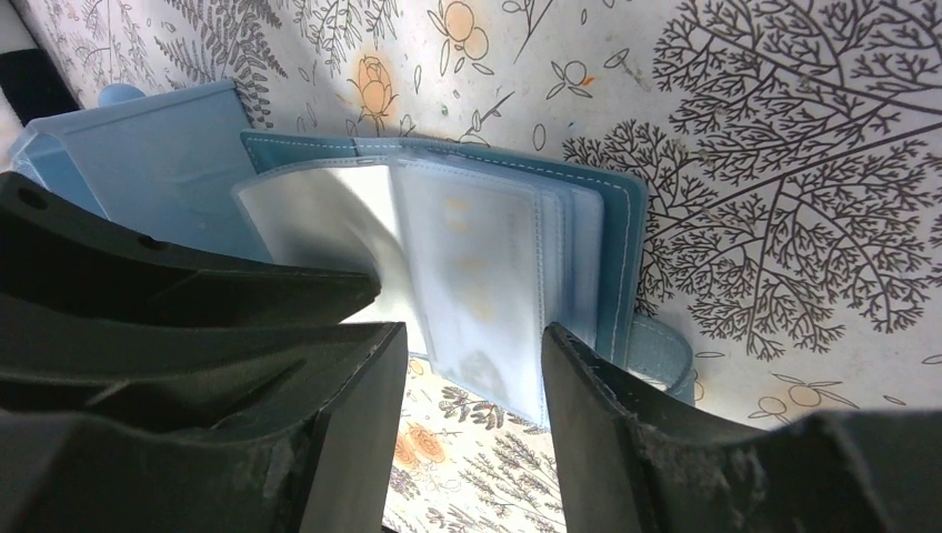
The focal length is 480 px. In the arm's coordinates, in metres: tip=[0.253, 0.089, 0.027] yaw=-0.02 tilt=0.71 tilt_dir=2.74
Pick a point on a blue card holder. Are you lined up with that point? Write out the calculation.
Blue card holder: at (642, 347)
Spot straight below the gripper: (503, 304)
Offset right in the image: about 0.044 m
Offset up in the image: about 0.002 m
Image right, in the arm's axes = (cos(yaw), sin(yaw)) = (cos(-0.02), sin(-0.02)) = (1.000, -0.020)
Image up, in the arm's axes = (-sin(yaw), cos(yaw)) = (0.020, 1.000)
Move = offset right * image right + offset up * image up = 0.044 * (1.000, -0.020) + 0.002 * (0.020, 1.000) = (0.044, 0.001) m
Target = tip + move = (0.253, 0.089) + (0.044, 0.001) = (0.297, 0.090) m
Length of the move = sqrt(0.044^2 + 0.001^2) = 0.044 m
Lined up (within 0.02 m)? 0.044 >= 0.02, so no
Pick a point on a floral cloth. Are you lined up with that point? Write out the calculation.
Floral cloth: at (753, 100)
Spot straight below the gripper: (503, 304)
Offset right in the image: about 0.053 m
Offset up in the image: about 0.074 m
Image right, in the arm's axes = (cos(yaw), sin(yaw)) = (cos(-0.02), sin(-0.02)) = (1.000, -0.020)
Image up, in the arm's axes = (-sin(yaw), cos(yaw)) = (0.020, 1.000)
Move = offset right * image right + offset up * image up = 0.053 * (1.000, -0.020) + 0.074 * (0.020, 1.000) = (0.054, 0.073) m
Target = tip + move = (0.253, 0.089) + (0.054, 0.073) = (0.307, 0.162) m
Length of the move = sqrt(0.054^2 + 0.073^2) = 0.091 m
Lined up (within 0.02 m)? 0.091 >= 0.02, so no
